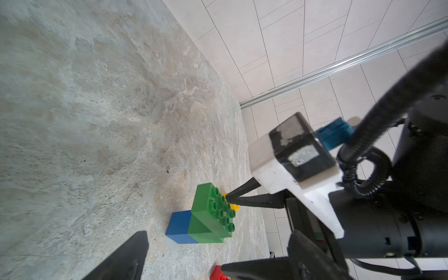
What size is the small green brick seen at <212, 210> along its longest edge?
Answer:
5.9 centimetres
Looking at the picture, what's the actual width of the small green brick seen at <212, 210>?
Answer:
3.3 centimetres
In three-dimensional space, how far apart are the small green brick seen at <212, 210> and the small blue plastic brick seen at <176, 232>?
Answer:
7.6 centimetres
How far does the camera sit from the small green brick seen at <212, 210>?
Answer:
16.1 centimetres
